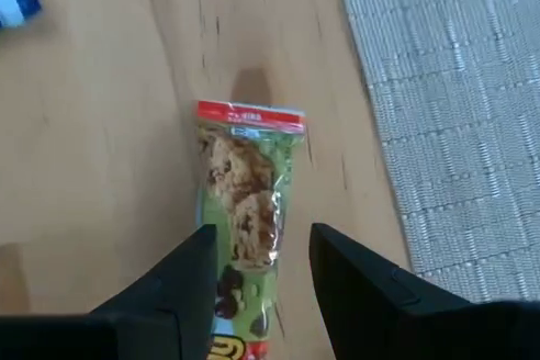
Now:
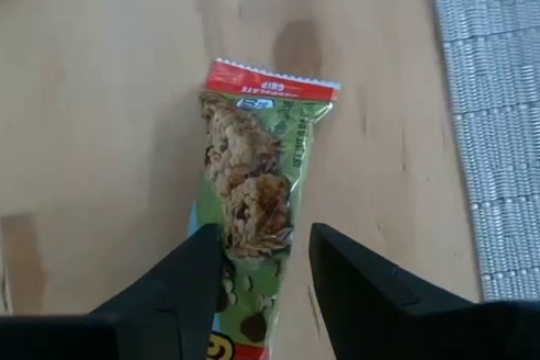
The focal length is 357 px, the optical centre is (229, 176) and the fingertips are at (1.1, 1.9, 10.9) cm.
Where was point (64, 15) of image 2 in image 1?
[49, 67]
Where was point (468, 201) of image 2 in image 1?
[399, 212]
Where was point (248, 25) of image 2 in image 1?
[210, 73]
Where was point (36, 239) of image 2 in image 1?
[22, 268]
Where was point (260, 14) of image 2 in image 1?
[220, 64]
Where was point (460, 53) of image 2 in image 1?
[381, 93]
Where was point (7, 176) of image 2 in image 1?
out of view
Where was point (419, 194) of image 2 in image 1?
[360, 209]
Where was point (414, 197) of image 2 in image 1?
[355, 211]
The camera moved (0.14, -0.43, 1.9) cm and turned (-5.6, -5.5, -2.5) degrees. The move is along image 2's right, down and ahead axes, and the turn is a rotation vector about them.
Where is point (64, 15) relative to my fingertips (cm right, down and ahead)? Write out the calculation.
Match in image 1: (49, 67)
Lens distortion: small
With the camera's turn undone = (49, 67) rotated by (5.6, 5.5, 2.5) degrees = (90, 26)
Disparity in x = 90 - 64 = 26 px
Pixels from centre = 90 - 229 = -139 px
Depth = (focal length × move right - pixels from centre × move ahead) / disparity = (357 × 0.14 - (-139) × 1.9) / 26 = (49.98 - (-264.1)) / 26 = 314.08 / 26 = 12.1 cm
Right of the camera = (x - centre x) × depth / focal length = (64 - 229) × 12.1 / 357 = -5.6 cm
Down from the camera = (y - centre y) × depth / focal length = (15 - 176) × 12.1 / 357 = -5.5 cm
From the fingertips = (right, down, depth) - fingertips = (-5.6, -5.5, 12.1) - (1.1, 1.9, 10.9) = (-6.7, -7.4, 1.2) cm
Is that point where the fingertips would close? no
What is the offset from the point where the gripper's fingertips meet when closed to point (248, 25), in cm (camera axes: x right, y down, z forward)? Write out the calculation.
Match in image 1: (210, 73)
Lens distortion: small
With the camera's turn undone = (210, 73) rotated by (5.6, 5.5, 2.5) degrees = (250, 34)
Disparity in y = 34 - 25 = 9 px, too small to triangulate
Depth by eye ≈ 12.0 cm
Right of the camera = (x - centre x) × depth / focal length = (248 - 229) × 12.0 / 357 = 0.6 cm
Down from the camera = (y - centre y) × depth / focal length = (25 - 176) × 12.0 / 357 = -5.1 cm
From the fingertips = (right, down, depth) - fingertips = (0.6, -5.1, 12.0) - (1.1, 1.9, 10.9) = (-0.5, -7.0, 1.1) cm
Is that point where the fingertips would close? no
